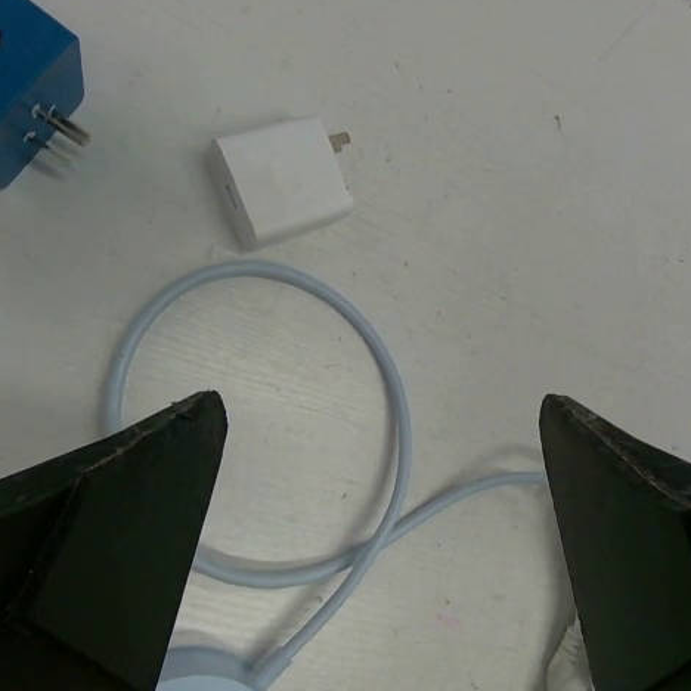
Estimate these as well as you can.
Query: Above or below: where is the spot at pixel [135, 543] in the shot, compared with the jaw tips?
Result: below
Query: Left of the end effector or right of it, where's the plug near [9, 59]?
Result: left
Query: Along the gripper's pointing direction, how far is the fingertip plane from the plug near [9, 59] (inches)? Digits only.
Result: 5.2
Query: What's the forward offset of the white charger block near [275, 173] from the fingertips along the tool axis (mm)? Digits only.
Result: 161
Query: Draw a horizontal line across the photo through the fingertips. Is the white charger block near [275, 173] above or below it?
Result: above
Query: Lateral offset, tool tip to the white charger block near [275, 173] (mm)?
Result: left by 57
